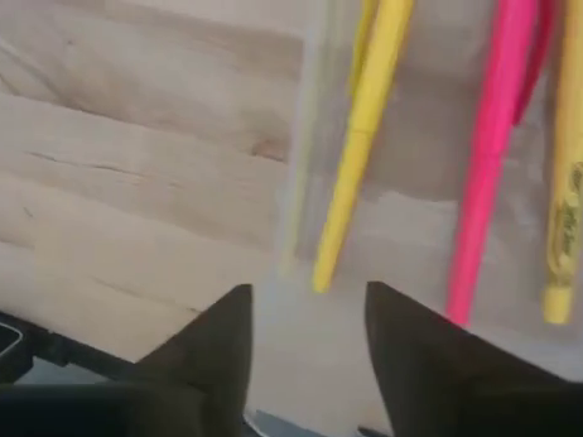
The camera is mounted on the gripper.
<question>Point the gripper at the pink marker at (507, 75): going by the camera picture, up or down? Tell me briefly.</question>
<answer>Up, in the camera frame.</answer>
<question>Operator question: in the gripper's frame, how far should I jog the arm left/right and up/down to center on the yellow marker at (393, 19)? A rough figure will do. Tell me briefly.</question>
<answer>Move the gripper 1 inch right and 3 inches up.</answer>
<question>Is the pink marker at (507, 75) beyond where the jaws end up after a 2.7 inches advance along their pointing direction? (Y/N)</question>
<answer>N</answer>
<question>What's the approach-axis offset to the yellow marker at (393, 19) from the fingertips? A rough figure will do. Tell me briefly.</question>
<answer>The yellow marker at (393, 19) is 2 inches ahead.</answer>
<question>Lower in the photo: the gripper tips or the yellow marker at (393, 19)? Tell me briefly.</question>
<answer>The gripper tips are lower in the photo.</answer>
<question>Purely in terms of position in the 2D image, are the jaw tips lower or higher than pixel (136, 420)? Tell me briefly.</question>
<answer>The jaw tips are higher in the 2D image.</answer>
